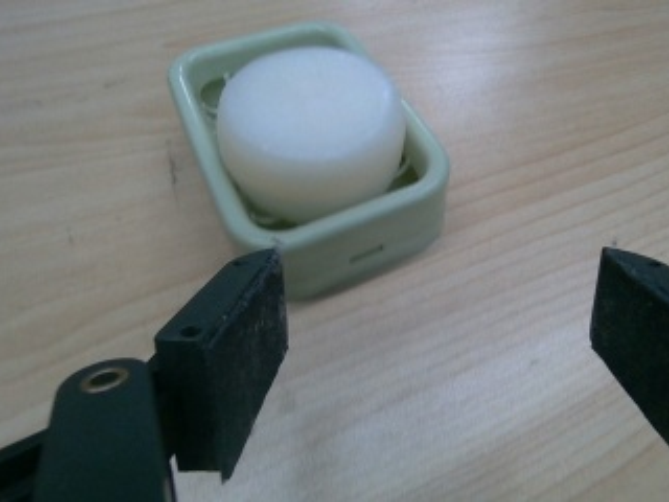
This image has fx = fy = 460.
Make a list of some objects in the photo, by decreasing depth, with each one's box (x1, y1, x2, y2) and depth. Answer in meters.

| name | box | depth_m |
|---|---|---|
| green plastic tray | [169, 23, 449, 299] | 0.160 |
| white round object | [217, 46, 406, 224] | 0.147 |

